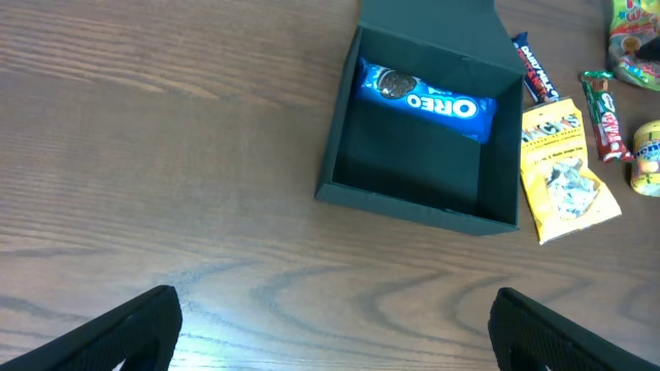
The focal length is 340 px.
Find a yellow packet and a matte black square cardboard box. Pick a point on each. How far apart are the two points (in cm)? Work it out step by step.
Yellow packet: pixel (571, 200), depth ≈ 40.1 cm
Matte black square cardboard box: pixel (406, 171), depth ≈ 40.7 cm
Gap across the image ≈ 20.3 cm
Depth gap = 40.7 - 40.1 = 0.6 cm
Straight-line distance = √(gap across the image² + depth gap²) = √(20.3² + 0.6²) = 20.3 cm
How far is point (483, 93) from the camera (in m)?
0.41
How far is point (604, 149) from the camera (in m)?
0.45
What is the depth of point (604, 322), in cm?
40.5
